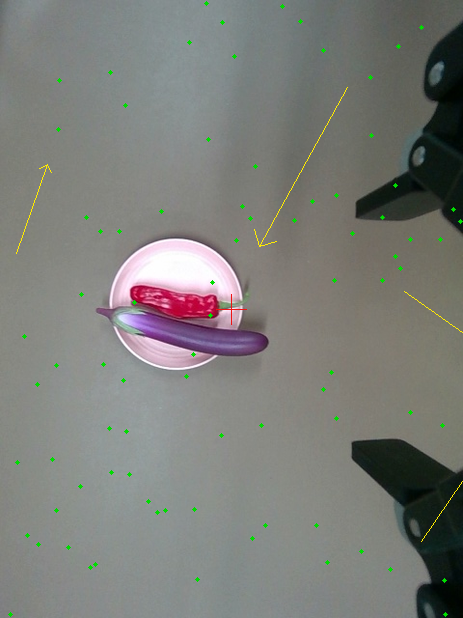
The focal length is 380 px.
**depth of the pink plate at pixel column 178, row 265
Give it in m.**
0.580

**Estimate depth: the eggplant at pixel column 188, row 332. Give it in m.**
0.531

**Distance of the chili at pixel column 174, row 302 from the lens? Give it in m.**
0.545

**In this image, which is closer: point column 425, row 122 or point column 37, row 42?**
point column 37, row 42

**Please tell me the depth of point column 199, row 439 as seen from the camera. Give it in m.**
0.610

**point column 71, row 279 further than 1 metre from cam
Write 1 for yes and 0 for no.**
0

